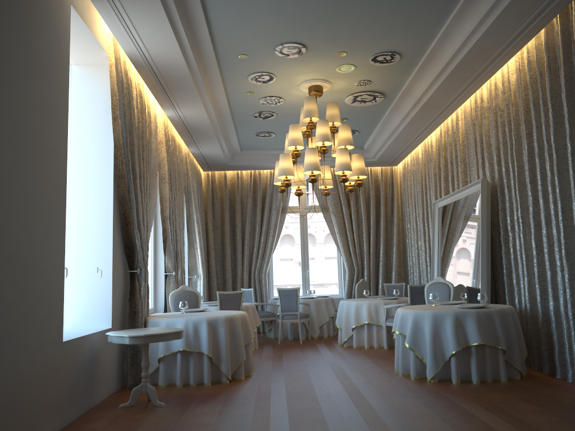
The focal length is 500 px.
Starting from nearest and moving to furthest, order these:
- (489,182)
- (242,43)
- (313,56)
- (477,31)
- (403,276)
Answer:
(477,31) → (242,43) → (313,56) → (489,182) → (403,276)

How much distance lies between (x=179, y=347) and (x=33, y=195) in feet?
9.19

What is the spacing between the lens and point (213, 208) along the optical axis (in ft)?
41.8

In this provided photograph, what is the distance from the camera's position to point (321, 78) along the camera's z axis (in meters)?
7.69

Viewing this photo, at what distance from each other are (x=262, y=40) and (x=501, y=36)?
291 cm

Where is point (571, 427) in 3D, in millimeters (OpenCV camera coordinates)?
(2295, 1711, 4019)

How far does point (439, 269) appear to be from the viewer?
907 cm

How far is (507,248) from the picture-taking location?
713 cm

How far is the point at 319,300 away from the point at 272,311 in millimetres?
1068

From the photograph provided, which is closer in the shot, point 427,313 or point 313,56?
point 427,313

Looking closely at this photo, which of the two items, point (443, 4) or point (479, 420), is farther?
point (443, 4)

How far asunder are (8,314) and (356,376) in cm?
422

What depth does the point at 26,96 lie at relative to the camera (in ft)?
13.1

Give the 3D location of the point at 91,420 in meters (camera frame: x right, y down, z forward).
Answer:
(-1.86, 1.94, 4.71)

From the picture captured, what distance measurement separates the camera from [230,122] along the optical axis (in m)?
9.49

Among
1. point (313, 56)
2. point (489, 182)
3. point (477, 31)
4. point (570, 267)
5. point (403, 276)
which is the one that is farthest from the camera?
point (403, 276)

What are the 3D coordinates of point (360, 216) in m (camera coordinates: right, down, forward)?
(1.87, 0.02, 12.73)

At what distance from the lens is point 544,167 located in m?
6.14

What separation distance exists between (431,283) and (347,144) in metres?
2.56

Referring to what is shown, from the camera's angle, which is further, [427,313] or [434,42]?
[434,42]

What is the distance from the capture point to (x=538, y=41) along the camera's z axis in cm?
617

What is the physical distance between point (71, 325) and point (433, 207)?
21.5 feet

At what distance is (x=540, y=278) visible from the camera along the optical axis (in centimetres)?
619
